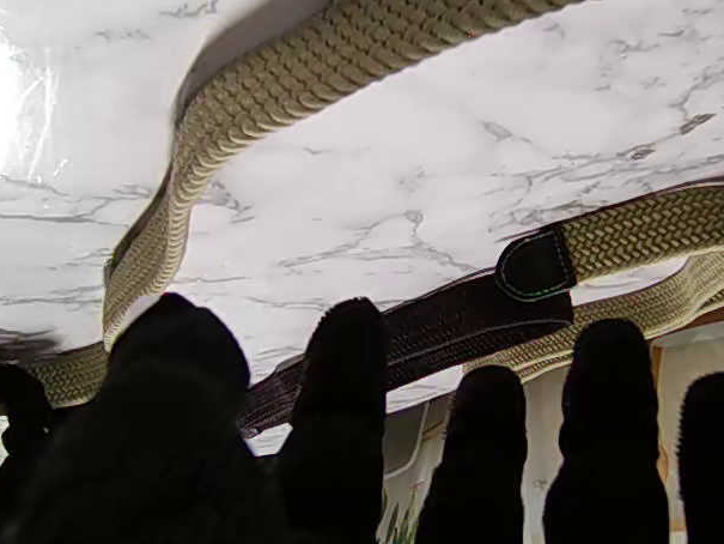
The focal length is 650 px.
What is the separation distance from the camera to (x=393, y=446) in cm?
99.0

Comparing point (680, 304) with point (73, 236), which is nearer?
point (73, 236)

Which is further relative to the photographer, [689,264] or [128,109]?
[689,264]

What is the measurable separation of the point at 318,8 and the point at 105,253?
168 millimetres

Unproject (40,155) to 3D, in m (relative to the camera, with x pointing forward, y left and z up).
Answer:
(0.222, 0.100, 0.036)

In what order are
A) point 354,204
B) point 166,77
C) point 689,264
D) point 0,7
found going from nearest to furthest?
point 0,7 → point 166,77 → point 354,204 → point 689,264

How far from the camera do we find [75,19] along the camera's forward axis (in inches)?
6.67

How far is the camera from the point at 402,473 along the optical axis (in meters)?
0.966

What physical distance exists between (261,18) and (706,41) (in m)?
0.134

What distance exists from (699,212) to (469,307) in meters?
0.140

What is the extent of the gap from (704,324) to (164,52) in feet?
1.858

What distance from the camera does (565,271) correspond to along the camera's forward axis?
1.029 ft

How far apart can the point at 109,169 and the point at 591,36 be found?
162mm

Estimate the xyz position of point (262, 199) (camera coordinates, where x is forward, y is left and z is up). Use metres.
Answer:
(0.265, 0.038, 0.028)

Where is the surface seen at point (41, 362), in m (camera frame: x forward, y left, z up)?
(0.426, 0.195, -0.057)

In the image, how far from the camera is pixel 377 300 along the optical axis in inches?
15.70

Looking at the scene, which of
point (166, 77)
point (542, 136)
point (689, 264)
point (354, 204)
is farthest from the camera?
point (689, 264)

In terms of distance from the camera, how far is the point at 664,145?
257 millimetres

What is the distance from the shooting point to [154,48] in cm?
18.1

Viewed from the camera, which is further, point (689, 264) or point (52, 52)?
point (689, 264)

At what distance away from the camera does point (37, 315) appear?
36.0 centimetres

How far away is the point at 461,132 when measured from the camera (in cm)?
23.2

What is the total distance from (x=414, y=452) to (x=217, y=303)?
0.649 meters
